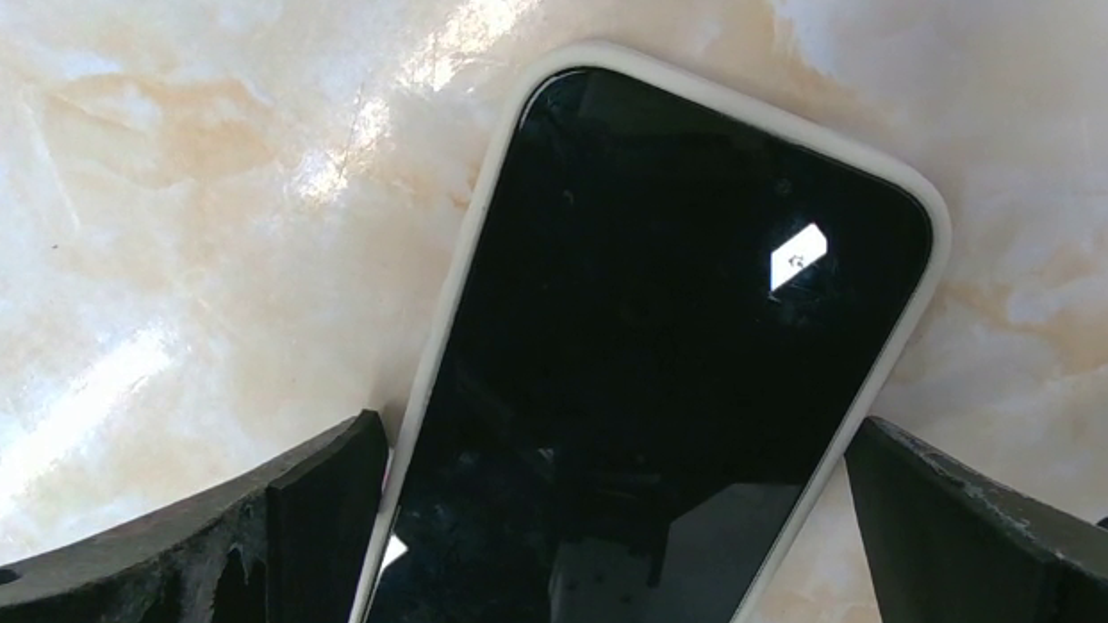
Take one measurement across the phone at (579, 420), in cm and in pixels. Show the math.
True size ≈ 7.8 cm
Edge pixels: (423, 358), (806, 510)
Apparent size = sqrt((806 - 423)^2 + (510 - 358)^2) = 412 px
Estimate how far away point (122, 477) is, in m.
0.156
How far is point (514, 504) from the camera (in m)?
0.151
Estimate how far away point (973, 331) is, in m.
0.143
